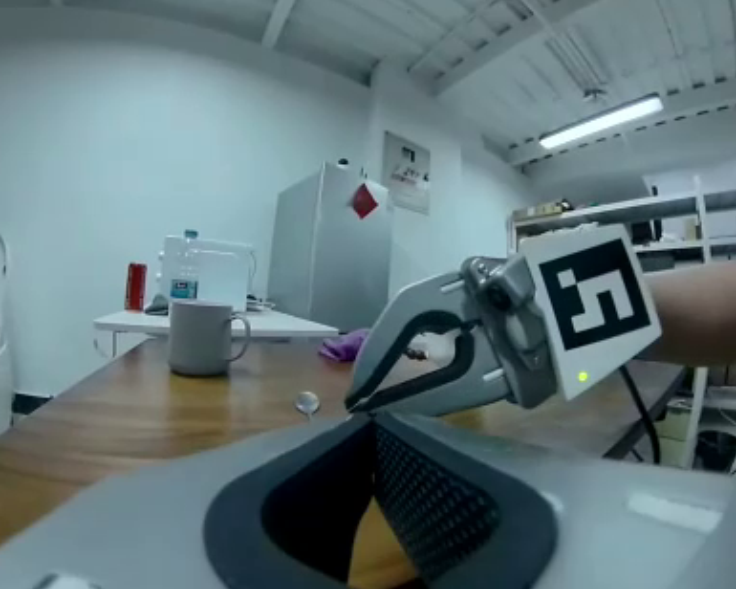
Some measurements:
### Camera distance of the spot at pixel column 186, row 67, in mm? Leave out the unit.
1493

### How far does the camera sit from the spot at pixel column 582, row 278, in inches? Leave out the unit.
5.4

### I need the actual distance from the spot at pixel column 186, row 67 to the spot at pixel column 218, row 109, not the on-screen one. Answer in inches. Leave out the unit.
16.7

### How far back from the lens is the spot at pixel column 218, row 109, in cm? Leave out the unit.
163.1

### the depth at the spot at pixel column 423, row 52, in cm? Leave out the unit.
193.6

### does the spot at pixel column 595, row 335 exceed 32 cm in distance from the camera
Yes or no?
no

